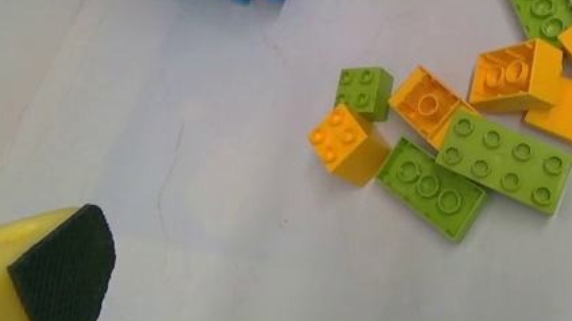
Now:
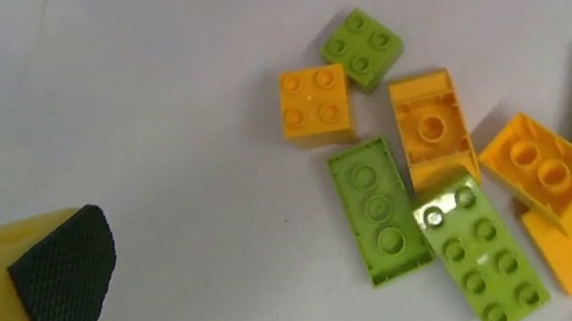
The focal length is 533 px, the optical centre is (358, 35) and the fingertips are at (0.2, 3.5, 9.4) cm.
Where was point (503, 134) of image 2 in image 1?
[477, 75]
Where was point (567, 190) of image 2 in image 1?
[527, 73]
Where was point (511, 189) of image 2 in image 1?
[502, 104]
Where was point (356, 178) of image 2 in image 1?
[404, 176]
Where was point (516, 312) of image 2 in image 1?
[555, 183]
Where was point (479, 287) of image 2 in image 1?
[516, 182]
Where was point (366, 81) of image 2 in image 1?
[371, 108]
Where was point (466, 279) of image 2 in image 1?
[503, 183]
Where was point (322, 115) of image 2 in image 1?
[344, 140]
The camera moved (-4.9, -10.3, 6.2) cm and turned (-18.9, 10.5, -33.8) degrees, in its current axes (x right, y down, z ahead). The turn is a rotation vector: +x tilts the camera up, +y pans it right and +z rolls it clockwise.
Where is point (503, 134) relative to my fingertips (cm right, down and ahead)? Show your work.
Match in image 1: (477, 75)
Lens distortion: small
Without the rotation = (477, 75) rotated by (18.9, -10.5, 33.8) degrees = (392, -61)
Shift in y = -61 - 134 = -195 px
Pixels from centre = -61 - 35 = -96 px
Depth = (focal length * move down - pixels from centre * move ahead) / shift = (533 * (-10.3) - (-96) * 6.2) / (-195) = (-5489.9 - (-595.2)) / (-195) = -4894.7 / (-195) = 25.1 cm
Right of the camera = (x - centre x) * depth / focal length = (503 - 358) * 25.1 / 533 = 6.8 cm
Down from the camera = (y - centre y) * depth / focal length = (134 - 35) * 25.1 / 533 = 4.7 cm
Offset = (right, down, depth) - fingertips = (6.8, 4.7, 25.1) - (0.2, 3.5, 9.4) = (6.6, 1.2, 15.7) cm
Between the fingers? no
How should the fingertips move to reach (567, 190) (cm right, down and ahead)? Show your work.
Match in image 1: (527, 73)
Lens distortion: small
Without the rotation = (527, 73) rotated by (18.9, -10.5, 33.8) degrees = (432, -36)
Shift in y = -36 - 190 = -226 px
Pixels from centre = -36 - 35 = -71 px
Depth = (focal length * move down - pixels from centre * move ahead) / shift = (533 * (-10.3) - (-71) * 6.2) / (-226) = (-5489.9 - (-440.2)) / (-226) = -5049.7 / (-226) = 22.3 cm
Right of the camera = (x - centre x) * depth / focal length = (567 - 358) * 22.3 / 533 = 8.7 cm
Down from the camera = (y - centre y) * depth / focal length = (190 - 35) * 22.3 / 533 = 6.5 cm
Offset = (right, down, depth) - fingertips = (8.7, 6.5, 22.3) - (0.2, 3.5, 9.4) = (8.5, 3.0, 12.9) cm
Between the fingers? no
